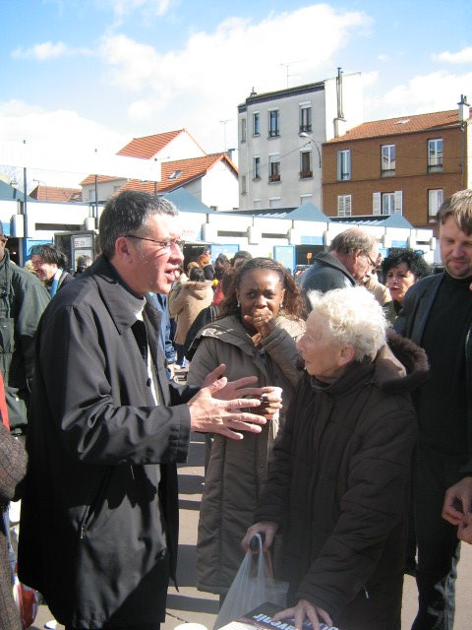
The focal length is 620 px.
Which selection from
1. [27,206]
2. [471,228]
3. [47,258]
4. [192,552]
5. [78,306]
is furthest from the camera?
[27,206]

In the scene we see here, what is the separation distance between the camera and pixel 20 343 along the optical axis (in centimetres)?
450

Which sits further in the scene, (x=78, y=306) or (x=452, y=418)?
(x=452, y=418)

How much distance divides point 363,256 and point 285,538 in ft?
8.71

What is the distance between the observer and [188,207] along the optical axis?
64.1ft

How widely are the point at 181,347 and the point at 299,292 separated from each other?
741 centimetres

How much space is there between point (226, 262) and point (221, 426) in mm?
7249

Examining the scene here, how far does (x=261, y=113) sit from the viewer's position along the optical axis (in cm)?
4834

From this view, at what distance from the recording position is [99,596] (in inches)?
77.4

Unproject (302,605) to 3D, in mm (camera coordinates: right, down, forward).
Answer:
(205, 899, 1922)

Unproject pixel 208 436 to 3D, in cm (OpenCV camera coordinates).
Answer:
(-16, 71, 362)

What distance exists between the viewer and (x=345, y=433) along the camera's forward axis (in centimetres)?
217

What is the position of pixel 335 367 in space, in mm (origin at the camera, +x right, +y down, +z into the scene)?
(366, 193, 2279)

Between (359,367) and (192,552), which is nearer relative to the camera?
(359,367)

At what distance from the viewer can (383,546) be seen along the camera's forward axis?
2143 mm

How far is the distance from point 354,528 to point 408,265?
3.76 meters

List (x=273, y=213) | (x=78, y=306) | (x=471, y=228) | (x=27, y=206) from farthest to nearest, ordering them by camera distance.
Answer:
(x=273, y=213), (x=27, y=206), (x=471, y=228), (x=78, y=306)

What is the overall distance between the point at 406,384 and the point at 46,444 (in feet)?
4.04

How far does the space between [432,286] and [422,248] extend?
92.4 ft

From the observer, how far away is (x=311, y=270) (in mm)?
4406

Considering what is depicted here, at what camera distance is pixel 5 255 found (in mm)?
4508

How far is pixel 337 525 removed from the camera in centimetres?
207

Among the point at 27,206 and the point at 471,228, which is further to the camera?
the point at 27,206
